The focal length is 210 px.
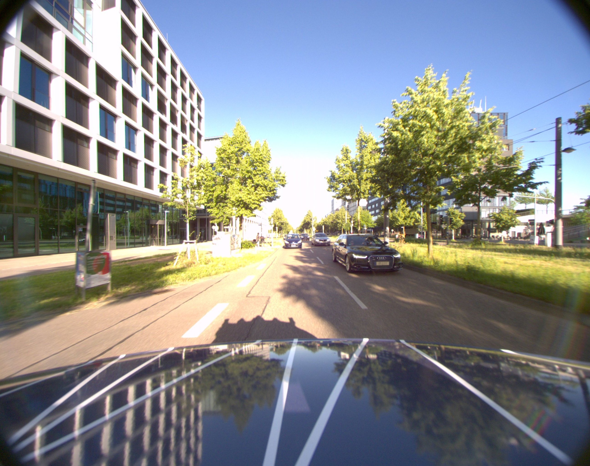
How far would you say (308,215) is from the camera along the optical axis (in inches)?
2899

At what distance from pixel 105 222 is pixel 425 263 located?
90.0 ft

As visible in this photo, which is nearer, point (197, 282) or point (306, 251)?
point (197, 282)

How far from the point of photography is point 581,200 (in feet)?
65.1

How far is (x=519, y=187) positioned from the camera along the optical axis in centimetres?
1583

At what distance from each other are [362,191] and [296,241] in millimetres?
7492

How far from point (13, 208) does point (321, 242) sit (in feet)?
80.9

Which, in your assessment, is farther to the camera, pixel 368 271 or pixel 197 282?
pixel 368 271

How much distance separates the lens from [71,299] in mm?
5586

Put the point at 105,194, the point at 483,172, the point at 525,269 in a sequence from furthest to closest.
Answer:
the point at 105,194, the point at 483,172, the point at 525,269

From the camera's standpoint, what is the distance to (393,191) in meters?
11.1

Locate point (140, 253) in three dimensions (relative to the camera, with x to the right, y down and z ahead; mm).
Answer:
(-14639, 1668, 19432)

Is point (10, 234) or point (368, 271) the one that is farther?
point (10, 234)

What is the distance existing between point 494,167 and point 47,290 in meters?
29.3

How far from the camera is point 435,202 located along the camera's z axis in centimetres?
803

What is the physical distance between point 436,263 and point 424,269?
0.45 meters

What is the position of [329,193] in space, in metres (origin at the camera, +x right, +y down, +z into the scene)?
(3.28, -4.10, 20.18)

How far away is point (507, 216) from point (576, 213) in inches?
1351

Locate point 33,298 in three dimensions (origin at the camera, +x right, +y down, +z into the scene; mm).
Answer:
(-7256, 1749, 5726)

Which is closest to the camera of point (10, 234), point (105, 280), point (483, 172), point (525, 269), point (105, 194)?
point (105, 280)

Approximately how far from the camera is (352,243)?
37.6 feet

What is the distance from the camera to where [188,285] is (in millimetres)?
6920

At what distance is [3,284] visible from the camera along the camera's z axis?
25.6 feet
